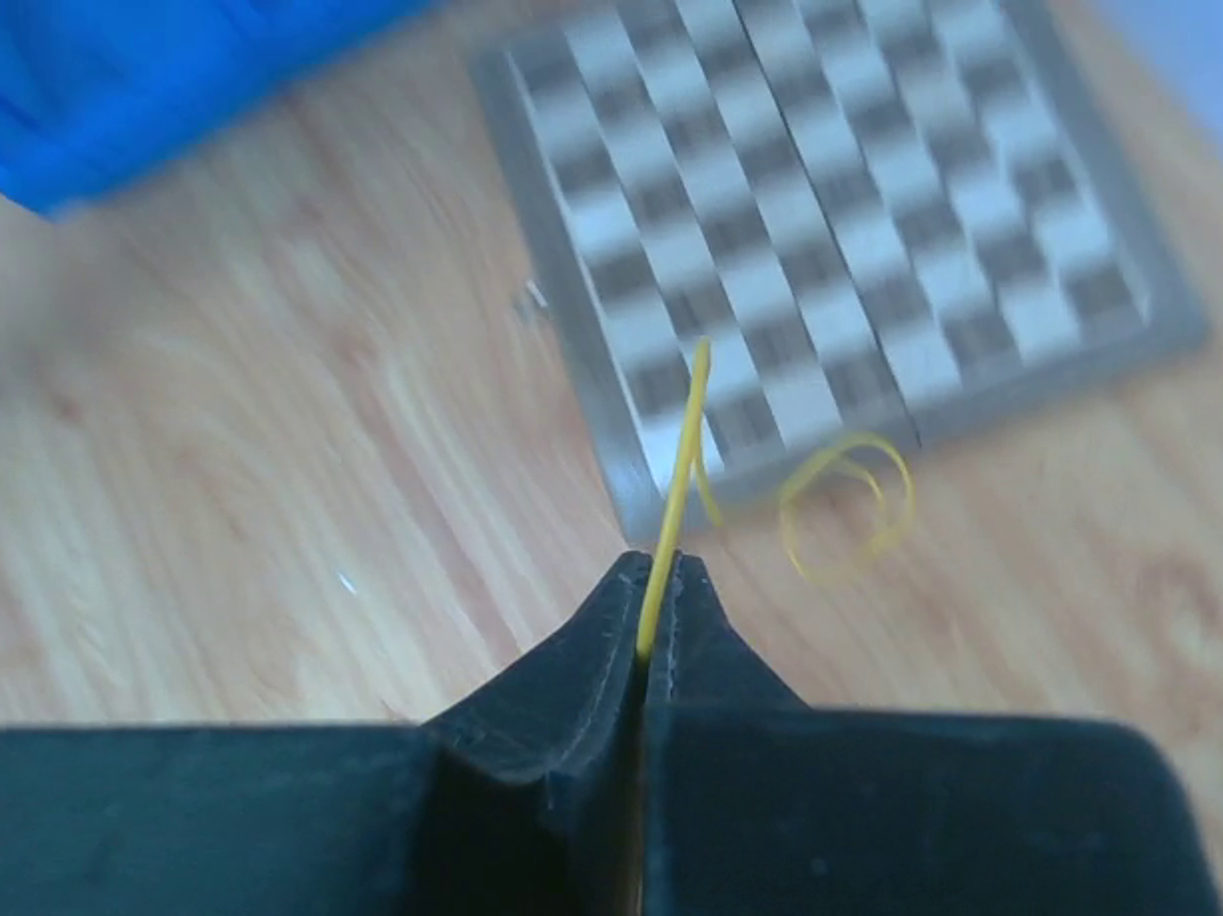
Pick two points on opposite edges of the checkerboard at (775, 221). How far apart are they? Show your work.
Actual span ≈ 28.2 cm
Edges: (549, 298), (1095, 113)
Span in pixels = √((1095 - 549)² + (298 - 113)²) = 576 px
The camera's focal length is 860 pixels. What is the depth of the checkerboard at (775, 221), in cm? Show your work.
Depth = focal length · actual span / span in pixels = 860 · 28.2 / 576 = 42.1 cm
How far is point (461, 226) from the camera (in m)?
0.47
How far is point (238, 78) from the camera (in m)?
0.46
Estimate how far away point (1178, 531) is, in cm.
39.8
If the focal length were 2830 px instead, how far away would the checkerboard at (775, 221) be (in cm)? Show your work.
Depth = focal length · actual span / span in pixels = 2830 · 28.2 / 576 = 138.6 cm
